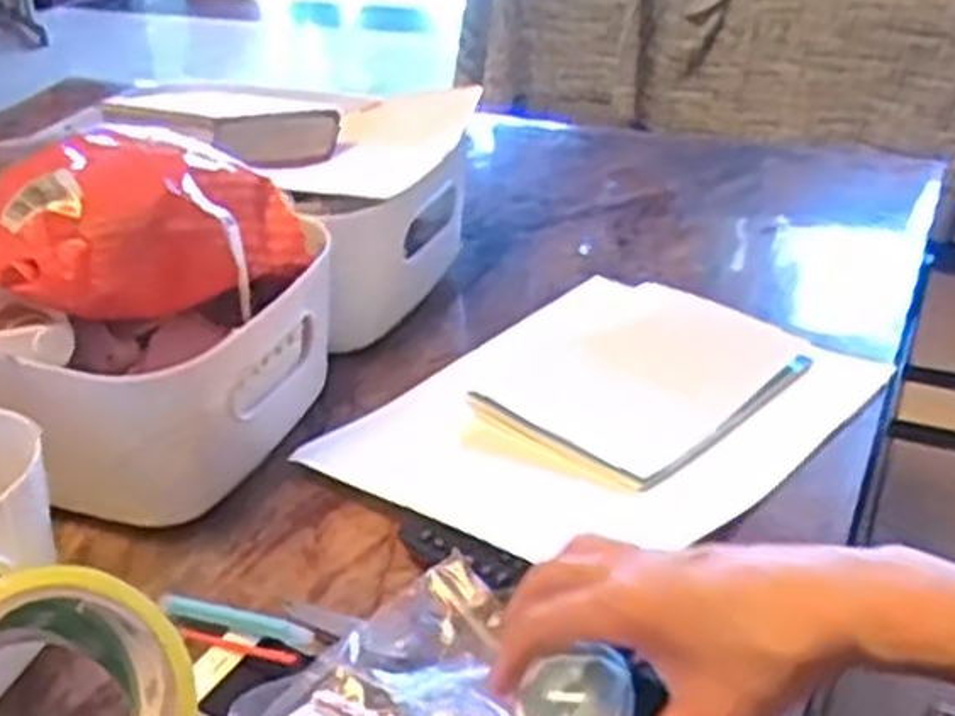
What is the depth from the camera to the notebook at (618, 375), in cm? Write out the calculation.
Opposite edges: (468, 392), (810, 364)
Real size parallel to the image plane ~ 20.3 cm
Size in pixels = sqrt((810 - 468)**2 + (392 - 364)**2) = 343 px
Focal length ~ 1170 px
Depth = focal length * real size / size in pixels = 1170 * 20.3 / 343 = 69.2 cm
